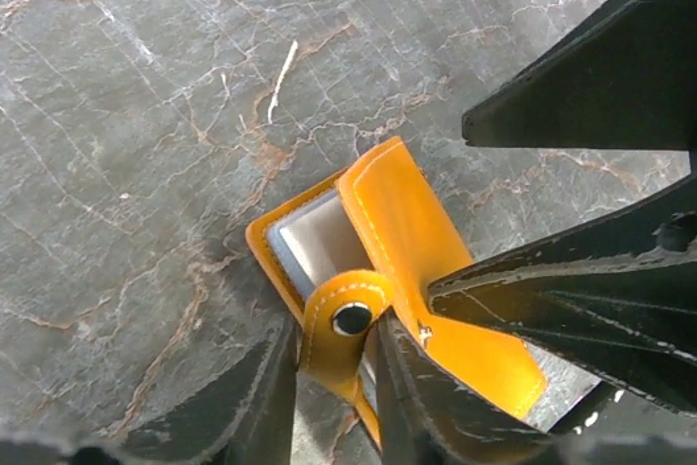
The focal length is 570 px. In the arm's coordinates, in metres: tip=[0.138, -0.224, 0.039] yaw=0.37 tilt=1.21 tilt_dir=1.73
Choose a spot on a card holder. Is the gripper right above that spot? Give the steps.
Card holder: at (374, 201)
Spot straight below the gripper: (335, 328)
Error right in the image ≈ 0.015 m
Error up in the image ≈ 0.039 m
Image right, in the arm's axes = (cos(yaw), sin(yaw)) = (cos(0.37), sin(0.37)) = (0.932, 0.362)
Image up, in the arm's axes = (-sin(yaw), cos(yaw)) = (-0.362, 0.932)
Move = error right × image right + error up × image up = 0.015 × (0.932, 0.362) + 0.039 × (-0.362, 0.932) = (0.000, 0.042) m
Target = tip + move = (0.138, -0.224) + (0.000, 0.042) = (0.138, -0.182) m
Distance to move = √(0.000² + 0.042²) = 0.042 m
Lined up (within 0.02 m)? 0.042 ≥ 0.02, so no
